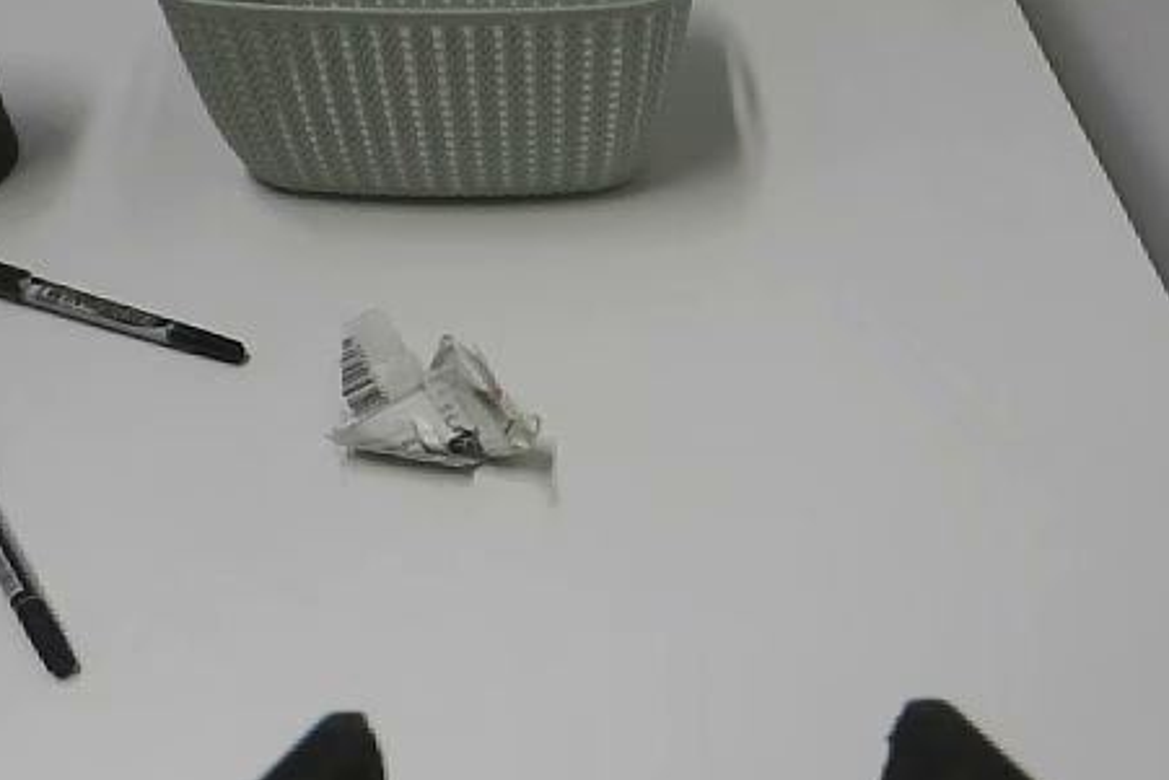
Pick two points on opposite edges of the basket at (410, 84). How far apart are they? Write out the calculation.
Physical span: about 17.6 cm
Edges: (195, 82), (667, 82)
Span in pixels = 667 - 195 = 472 px
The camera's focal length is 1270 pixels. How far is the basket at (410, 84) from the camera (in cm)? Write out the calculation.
Distance = focal length * physical span / span in pixels = 1270 * 17.6 / 472 = 47.4 cm
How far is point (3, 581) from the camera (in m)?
0.397
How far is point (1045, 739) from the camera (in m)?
0.378
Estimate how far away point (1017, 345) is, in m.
0.480
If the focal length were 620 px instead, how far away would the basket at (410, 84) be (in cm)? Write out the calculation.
Distance = focal length * physical span / span in pixels = 620 * 17.6 / 472 = 23.1 cm
